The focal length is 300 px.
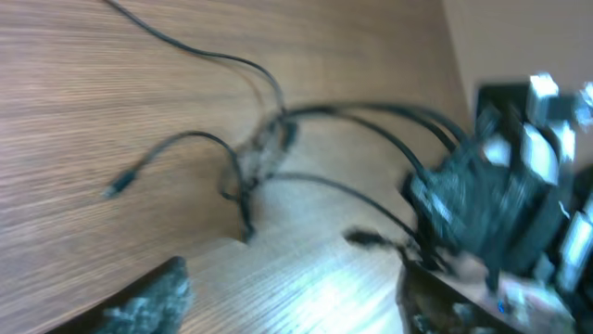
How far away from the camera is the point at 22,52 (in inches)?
7.84

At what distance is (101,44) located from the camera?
230 mm

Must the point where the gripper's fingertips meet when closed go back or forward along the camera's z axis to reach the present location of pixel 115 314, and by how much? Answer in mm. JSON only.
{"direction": "back", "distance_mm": 31}

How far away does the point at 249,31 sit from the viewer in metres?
0.32

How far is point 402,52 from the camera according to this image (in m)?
0.53

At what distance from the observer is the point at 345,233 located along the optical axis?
0.37 meters

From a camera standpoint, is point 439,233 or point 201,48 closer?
point 439,233

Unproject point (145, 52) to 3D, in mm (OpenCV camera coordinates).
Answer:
(-127, -97, 250)

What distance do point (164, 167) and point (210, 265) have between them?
0.09 m

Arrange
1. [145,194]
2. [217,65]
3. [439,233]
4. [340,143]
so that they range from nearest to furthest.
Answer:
[439,233], [145,194], [217,65], [340,143]

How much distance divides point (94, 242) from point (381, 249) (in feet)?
1.10

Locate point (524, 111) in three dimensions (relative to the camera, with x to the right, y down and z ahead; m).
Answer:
(0.149, -0.037, 0.195)

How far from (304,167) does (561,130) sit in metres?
0.23

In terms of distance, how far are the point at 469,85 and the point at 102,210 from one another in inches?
30.19

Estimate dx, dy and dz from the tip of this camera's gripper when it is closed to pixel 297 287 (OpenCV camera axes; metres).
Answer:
(0.002, 0.092, 0.221)

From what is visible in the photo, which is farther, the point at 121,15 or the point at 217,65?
the point at 217,65

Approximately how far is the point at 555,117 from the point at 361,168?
0.24 metres

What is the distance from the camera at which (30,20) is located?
20.4cm

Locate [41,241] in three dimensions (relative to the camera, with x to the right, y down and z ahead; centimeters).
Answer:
(-16.5, 4.8, 19.2)

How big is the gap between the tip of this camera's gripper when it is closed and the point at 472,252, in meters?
0.14

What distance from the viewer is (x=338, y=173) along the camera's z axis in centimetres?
38.1

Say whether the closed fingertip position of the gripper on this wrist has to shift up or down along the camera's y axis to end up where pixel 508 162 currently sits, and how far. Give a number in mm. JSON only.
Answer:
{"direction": "up", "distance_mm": 37}

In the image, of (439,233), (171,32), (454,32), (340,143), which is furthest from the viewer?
(454,32)

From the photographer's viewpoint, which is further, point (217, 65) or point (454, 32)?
point (454, 32)

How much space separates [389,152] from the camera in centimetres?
46.3

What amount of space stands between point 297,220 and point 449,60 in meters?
0.57

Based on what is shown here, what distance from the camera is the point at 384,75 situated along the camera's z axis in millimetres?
486
